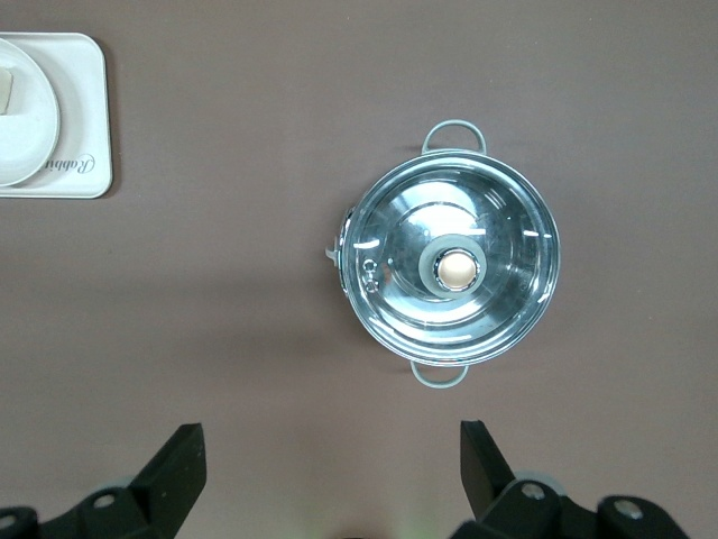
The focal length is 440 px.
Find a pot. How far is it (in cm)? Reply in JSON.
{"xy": [444, 255], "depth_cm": 43.8}
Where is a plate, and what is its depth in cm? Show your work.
Position in the image: (30, 120)
Opposite edges: (29, 56), (29, 176)
Apparent size = 176 - 56 = 120 px
Physical size ~ 16.2 cm
Depth = focal length * physical size / apparent size = 440 * 16.2 / 120 = 59.4 cm
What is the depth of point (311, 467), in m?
0.672
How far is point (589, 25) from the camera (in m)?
0.562
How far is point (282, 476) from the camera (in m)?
0.676
